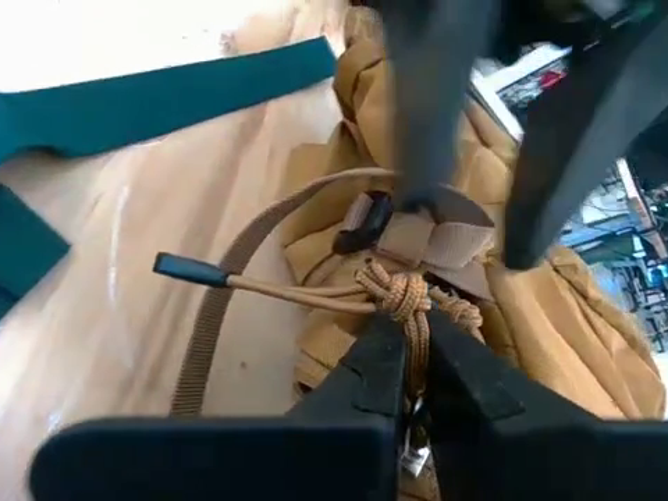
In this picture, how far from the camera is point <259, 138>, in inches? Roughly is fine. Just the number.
9
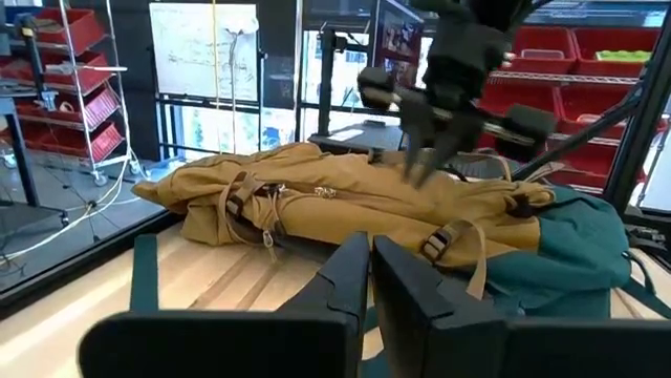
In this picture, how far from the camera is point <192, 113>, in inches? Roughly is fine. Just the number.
133
